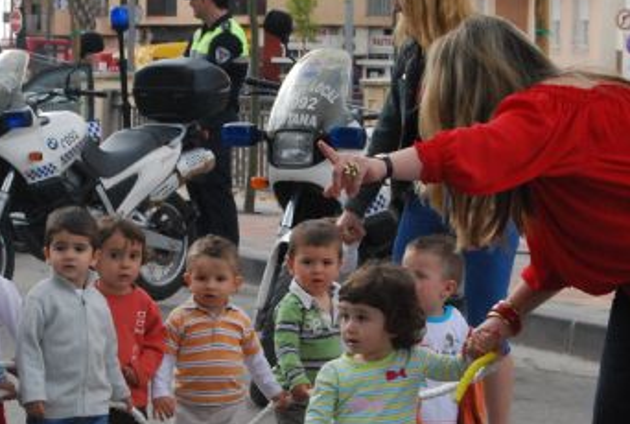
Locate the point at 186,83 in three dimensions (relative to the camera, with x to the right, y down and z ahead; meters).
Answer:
(-0.78, -0.78, 12.82)

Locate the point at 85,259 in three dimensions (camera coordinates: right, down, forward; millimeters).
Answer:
(-720, 147, 6543)

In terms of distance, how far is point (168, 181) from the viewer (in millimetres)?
13195

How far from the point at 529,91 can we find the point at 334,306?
229 cm

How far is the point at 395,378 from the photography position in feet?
18.6

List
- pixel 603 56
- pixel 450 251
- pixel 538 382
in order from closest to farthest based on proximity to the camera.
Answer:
pixel 450 251
pixel 538 382
pixel 603 56

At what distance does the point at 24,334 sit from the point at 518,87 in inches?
81.6

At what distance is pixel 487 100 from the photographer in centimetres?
503

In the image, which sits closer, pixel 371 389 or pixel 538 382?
pixel 371 389

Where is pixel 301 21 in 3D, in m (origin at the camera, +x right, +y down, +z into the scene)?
(-0.46, -6.27, 69.09)

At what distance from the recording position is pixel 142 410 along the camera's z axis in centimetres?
703

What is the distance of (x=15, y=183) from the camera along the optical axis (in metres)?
12.7

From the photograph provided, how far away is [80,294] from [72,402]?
1.13 feet

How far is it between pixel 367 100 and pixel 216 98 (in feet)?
64.5

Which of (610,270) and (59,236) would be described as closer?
(610,270)

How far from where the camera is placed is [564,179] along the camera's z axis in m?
4.91

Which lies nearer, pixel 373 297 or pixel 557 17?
pixel 373 297

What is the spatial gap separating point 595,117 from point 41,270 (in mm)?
10524

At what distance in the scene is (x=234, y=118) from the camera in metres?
13.6

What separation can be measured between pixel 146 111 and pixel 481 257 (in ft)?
20.3

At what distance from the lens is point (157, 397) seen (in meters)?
6.64

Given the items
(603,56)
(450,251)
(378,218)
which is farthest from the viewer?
(603,56)

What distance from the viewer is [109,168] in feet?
42.7
